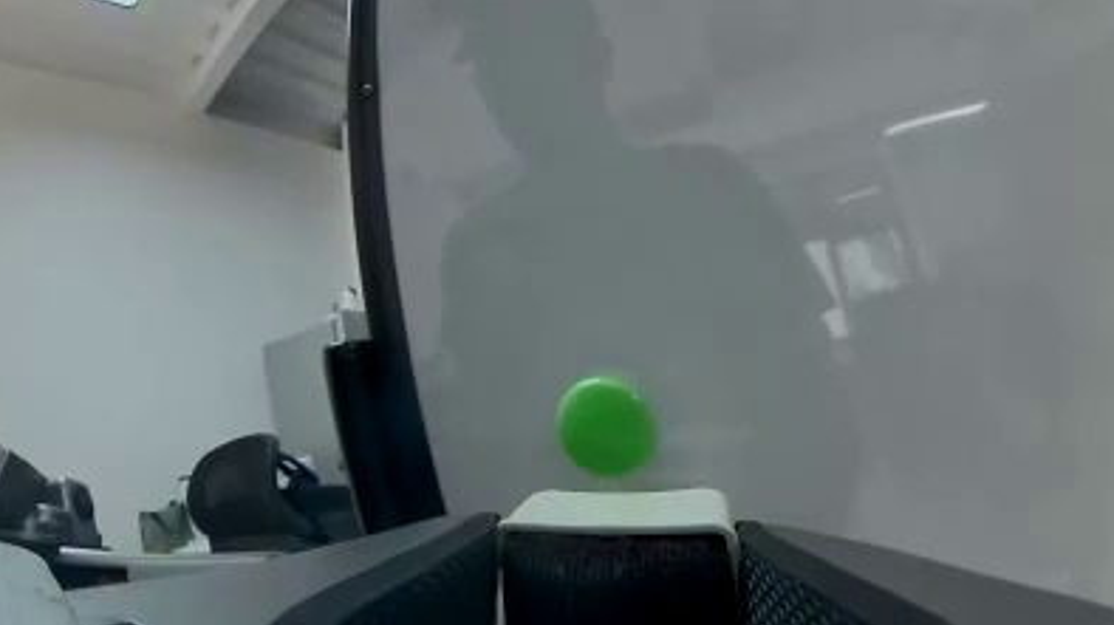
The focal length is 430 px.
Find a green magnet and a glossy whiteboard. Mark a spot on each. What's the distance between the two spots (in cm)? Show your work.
Green magnet: at (606, 422), depth ~ 13.2 cm
Glossy whiteboard: at (940, 120), depth ~ 10.6 cm
Difference across the image ~ 13.8 cm
Depth difference = 13.2 - 10.6 = 2.6 cm
Distance = sqrt(difference across the image**2 + depth difference**2) = sqrt(13.8**2 + 2.6**2) = 14.0 cm
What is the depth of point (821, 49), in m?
0.118
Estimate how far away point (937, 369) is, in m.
0.105
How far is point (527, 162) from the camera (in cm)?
15.2
